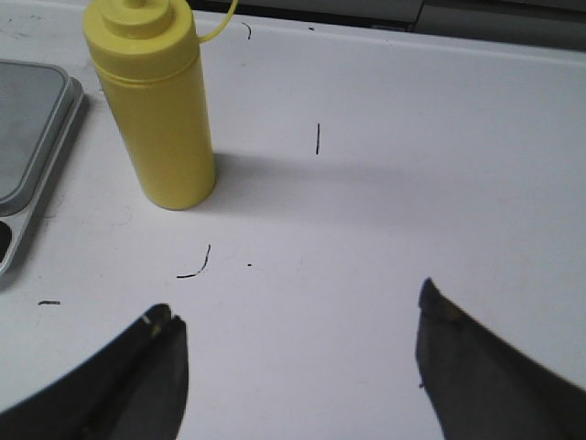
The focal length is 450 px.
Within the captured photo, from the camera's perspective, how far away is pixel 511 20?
0.502 m

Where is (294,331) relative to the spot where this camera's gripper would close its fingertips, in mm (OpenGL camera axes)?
(0, -58, -217)

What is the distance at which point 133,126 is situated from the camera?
28.9 centimetres

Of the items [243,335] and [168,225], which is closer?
[243,335]

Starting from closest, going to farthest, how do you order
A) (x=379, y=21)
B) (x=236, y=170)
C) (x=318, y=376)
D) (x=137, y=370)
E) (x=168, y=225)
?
(x=137, y=370), (x=318, y=376), (x=168, y=225), (x=236, y=170), (x=379, y=21)

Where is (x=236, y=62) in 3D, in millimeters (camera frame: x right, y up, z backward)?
(-56, 153, -473)

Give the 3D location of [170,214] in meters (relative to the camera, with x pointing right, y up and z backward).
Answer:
(-0.100, -0.004, -0.377)

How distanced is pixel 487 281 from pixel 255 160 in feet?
0.724

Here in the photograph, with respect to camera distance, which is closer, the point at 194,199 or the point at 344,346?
the point at 344,346

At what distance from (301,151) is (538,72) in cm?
28.8

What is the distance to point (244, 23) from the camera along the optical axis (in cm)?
50.5

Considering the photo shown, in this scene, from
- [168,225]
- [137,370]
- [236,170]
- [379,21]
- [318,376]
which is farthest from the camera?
[379,21]

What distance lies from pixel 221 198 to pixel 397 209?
0.506 feet

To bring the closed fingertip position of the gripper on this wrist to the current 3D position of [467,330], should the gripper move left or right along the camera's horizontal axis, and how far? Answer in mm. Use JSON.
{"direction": "right", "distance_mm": 33}

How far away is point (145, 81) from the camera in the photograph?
0.256 m

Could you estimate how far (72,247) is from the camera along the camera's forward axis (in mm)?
355

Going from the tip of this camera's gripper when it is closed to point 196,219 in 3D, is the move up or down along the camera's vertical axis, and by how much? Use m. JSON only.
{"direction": "up", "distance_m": 0.023}

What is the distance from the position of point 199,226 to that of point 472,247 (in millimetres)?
228

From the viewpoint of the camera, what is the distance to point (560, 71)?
501mm

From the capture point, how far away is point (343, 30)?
1.667 feet

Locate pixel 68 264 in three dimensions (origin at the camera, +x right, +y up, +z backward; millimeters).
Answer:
(-170, -42, -348)

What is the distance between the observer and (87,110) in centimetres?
42.6

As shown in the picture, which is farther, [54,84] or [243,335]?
[54,84]

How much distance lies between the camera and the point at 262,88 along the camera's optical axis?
18.01 inches

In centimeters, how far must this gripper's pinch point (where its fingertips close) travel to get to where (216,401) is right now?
22.0

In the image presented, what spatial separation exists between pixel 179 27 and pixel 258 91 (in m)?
0.206

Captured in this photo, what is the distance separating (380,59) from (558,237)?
9.86 inches
